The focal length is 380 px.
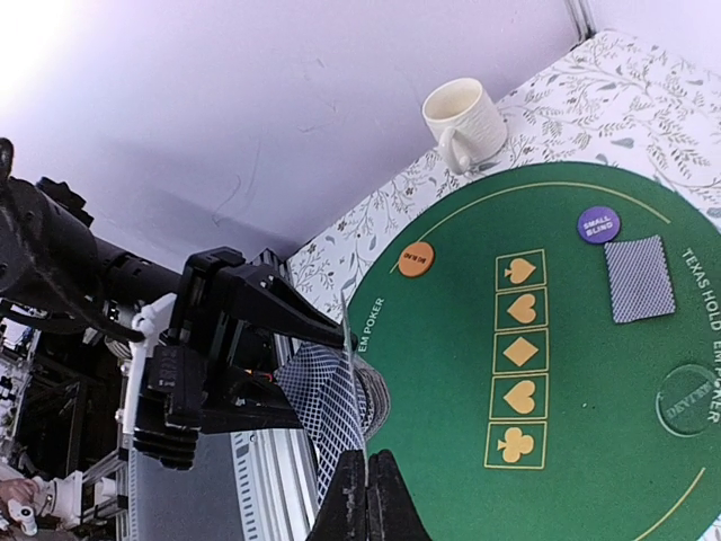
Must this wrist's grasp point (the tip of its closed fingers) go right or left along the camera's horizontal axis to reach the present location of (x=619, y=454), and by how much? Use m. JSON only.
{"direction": "right", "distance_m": 0.211}

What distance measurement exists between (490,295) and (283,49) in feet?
1.412

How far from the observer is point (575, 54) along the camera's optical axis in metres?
0.495

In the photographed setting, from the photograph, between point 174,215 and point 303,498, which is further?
point 174,215

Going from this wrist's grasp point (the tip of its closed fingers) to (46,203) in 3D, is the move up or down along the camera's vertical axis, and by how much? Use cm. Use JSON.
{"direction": "up", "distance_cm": 8.2}

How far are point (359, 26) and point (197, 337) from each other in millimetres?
492

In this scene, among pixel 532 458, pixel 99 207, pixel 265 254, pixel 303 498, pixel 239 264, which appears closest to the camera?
pixel 239 264

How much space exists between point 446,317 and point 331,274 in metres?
0.209

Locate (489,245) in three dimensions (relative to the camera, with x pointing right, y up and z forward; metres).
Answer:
(0.147, 0.027, 0.428)

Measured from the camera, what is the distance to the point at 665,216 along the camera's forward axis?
0.308 metres

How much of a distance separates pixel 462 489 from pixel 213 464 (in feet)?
1.278

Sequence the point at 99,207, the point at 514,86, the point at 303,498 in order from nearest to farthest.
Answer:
the point at 303,498 → the point at 99,207 → the point at 514,86

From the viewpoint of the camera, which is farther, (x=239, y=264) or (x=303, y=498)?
(x=303, y=498)

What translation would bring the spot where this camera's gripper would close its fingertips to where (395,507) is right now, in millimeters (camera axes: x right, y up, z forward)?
(5, 5, -28)

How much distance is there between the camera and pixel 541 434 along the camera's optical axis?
0.294 meters

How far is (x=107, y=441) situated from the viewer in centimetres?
237.1

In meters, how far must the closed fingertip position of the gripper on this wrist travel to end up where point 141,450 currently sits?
0.087

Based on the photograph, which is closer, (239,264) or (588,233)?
(239,264)

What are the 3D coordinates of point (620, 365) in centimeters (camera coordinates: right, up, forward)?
(22.7, -8.6, 27.9)

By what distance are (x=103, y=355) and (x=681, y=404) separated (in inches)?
164.54

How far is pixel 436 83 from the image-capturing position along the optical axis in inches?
22.46

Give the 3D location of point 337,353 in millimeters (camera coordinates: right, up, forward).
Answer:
(-14, -48, 212)

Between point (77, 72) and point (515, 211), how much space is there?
0.631 metres

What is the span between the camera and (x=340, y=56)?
1.667 feet

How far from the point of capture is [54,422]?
251.8 cm

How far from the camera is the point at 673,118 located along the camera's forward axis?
0.344 meters

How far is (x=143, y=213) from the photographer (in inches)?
23.15
